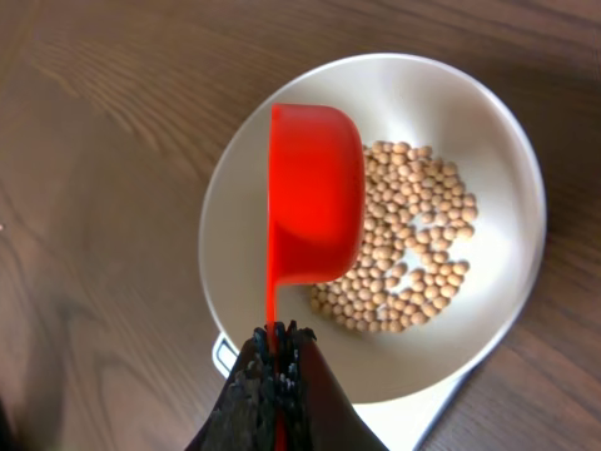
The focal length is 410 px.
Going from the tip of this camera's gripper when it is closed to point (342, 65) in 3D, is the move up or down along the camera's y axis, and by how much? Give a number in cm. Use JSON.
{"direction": "up", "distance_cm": 11.7}

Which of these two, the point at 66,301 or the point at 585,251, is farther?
the point at 66,301

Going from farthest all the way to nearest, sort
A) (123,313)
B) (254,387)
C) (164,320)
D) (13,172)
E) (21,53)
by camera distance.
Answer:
1. (21,53)
2. (13,172)
3. (123,313)
4. (164,320)
5. (254,387)

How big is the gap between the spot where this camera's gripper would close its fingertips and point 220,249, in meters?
0.149

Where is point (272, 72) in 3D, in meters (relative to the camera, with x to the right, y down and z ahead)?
(-0.026, -0.142, 0.373)

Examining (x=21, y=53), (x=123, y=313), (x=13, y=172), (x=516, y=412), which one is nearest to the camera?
(x=516, y=412)

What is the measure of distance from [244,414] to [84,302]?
438mm

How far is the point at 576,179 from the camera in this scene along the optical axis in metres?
0.242

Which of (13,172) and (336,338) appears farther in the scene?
(13,172)

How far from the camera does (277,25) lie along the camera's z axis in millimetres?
383

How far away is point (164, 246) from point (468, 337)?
0.297 metres

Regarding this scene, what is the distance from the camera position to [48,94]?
58.7 cm

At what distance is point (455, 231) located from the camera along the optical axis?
0.740 feet

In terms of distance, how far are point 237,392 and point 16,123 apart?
0.732 m

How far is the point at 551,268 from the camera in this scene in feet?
0.781

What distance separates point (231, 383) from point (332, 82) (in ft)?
0.599

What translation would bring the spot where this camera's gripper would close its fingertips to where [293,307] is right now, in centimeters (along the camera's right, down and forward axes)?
(0.3, 1.6, 15.6)

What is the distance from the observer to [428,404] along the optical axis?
233 mm

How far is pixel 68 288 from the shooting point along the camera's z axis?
0.453 m

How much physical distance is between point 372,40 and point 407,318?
0.730 ft

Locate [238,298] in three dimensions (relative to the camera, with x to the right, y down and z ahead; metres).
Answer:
(-0.036, 0.042, 0.230)

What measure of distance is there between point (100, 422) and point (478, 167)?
398 millimetres

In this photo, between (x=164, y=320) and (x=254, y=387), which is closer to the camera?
(x=254, y=387)

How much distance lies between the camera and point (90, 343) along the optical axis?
0.413 metres

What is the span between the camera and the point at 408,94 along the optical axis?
214 millimetres

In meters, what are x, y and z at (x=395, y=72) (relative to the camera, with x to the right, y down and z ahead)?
(0.047, -0.076, 0.205)

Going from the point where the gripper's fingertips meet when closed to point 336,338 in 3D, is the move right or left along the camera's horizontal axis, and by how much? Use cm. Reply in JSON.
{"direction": "right", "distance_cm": 2.8}
